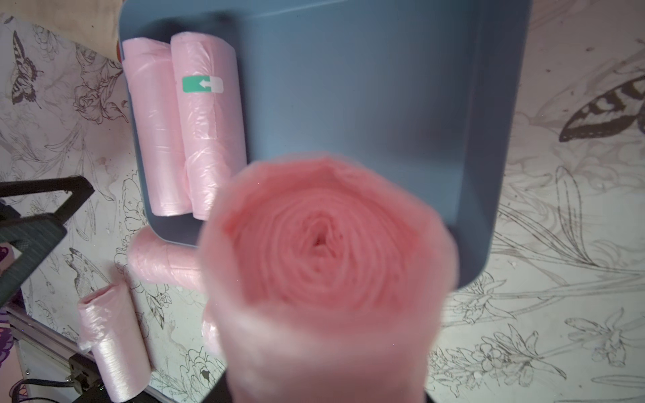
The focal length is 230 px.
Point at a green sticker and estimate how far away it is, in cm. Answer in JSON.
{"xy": [193, 83], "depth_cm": 16.2}
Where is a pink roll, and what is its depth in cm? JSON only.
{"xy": [205, 62], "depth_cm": 15.9}
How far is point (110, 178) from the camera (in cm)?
28.1
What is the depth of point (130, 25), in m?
0.180
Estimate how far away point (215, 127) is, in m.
0.168
